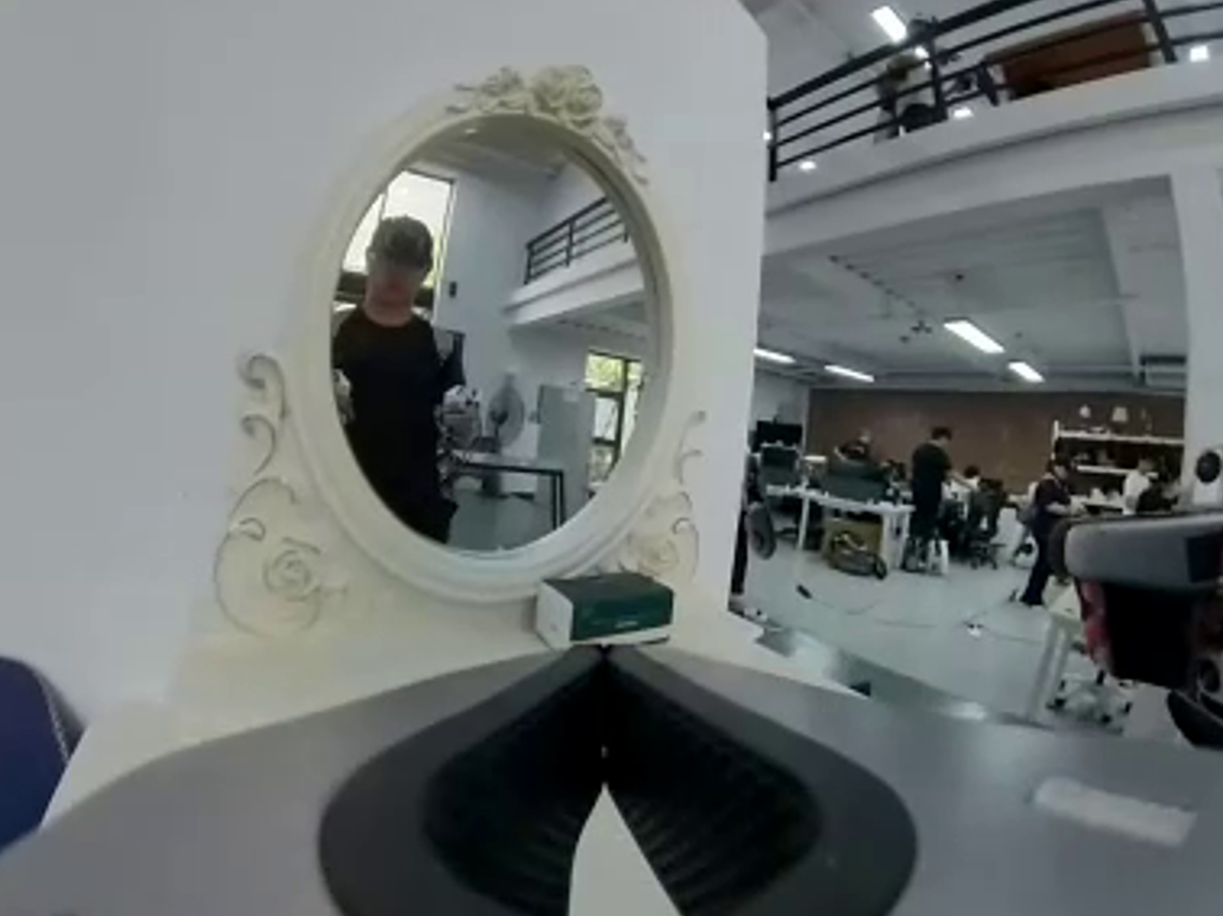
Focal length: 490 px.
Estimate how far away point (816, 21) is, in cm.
347.6
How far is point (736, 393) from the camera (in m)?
0.814
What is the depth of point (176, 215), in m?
0.385
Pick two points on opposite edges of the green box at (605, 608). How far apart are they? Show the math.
True span ≈ 17.5 cm
Endpoints: (534, 614), (673, 604)
Span in pixels = √((673 − 534)² + (614 − 604)²) = 139 px
